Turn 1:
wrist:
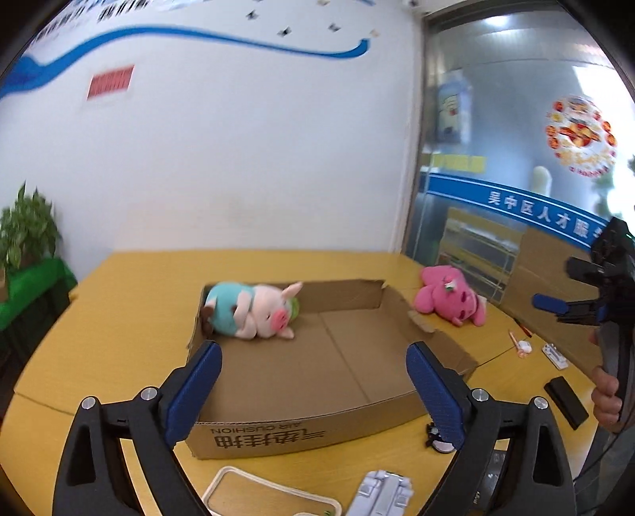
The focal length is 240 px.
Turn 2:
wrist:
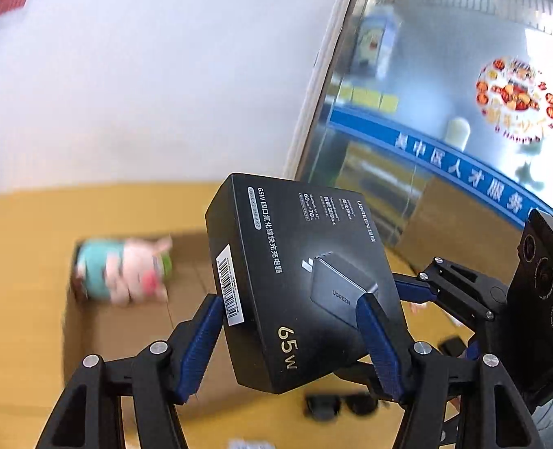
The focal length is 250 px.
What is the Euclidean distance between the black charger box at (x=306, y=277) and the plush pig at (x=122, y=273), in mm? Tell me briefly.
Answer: Roughly 386 mm in a straight line.
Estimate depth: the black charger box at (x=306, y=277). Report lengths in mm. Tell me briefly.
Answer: About 109 mm from the camera.
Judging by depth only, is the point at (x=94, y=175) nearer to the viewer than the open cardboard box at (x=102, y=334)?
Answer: no
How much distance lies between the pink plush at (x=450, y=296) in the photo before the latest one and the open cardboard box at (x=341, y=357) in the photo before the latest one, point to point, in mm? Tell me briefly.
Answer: Close to 365 mm.
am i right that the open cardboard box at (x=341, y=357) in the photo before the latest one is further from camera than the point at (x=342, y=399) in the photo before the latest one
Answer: yes
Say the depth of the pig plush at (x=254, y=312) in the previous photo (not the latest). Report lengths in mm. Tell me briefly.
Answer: 430 mm from the camera.
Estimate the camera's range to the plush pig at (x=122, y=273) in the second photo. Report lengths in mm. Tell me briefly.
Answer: It's roughly 369 mm from the lens.
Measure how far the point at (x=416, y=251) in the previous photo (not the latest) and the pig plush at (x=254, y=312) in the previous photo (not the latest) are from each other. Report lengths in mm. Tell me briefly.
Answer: approx 1063 mm
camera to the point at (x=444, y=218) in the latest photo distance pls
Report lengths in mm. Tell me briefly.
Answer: I'd say 717 mm.
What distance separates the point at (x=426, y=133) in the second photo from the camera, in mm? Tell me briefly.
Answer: 739 mm, roughly.
